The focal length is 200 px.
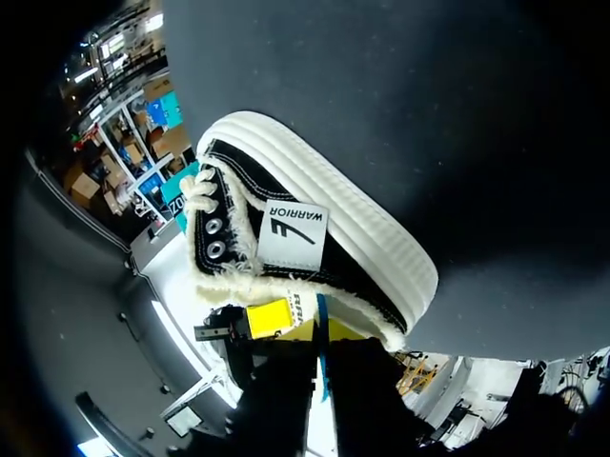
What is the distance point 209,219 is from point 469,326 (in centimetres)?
20.1

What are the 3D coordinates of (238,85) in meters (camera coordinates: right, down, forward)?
(-0.069, -0.137, 0.123)

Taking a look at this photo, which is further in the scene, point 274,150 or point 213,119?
point 213,119

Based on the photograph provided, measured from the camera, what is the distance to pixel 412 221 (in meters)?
0.103

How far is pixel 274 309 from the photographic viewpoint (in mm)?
142

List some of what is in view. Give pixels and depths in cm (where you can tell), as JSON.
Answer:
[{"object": "shoe", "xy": [315, 238], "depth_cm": 10.2}, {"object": "insole", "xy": [322, 366]}]

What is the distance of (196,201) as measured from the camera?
121mm

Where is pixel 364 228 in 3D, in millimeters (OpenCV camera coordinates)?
(25, -8, 106)

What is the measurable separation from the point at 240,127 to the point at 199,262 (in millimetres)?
106

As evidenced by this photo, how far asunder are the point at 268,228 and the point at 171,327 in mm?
3562

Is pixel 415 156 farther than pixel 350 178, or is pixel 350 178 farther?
pixel 350 178

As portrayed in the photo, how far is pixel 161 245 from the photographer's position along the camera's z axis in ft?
9.596

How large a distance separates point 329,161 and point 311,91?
47mm

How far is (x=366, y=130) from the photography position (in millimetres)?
85

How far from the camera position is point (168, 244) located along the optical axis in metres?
2.975

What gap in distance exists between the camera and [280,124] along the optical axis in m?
0.128

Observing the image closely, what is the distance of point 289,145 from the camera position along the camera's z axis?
123mm

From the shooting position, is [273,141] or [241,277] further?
[273,141]
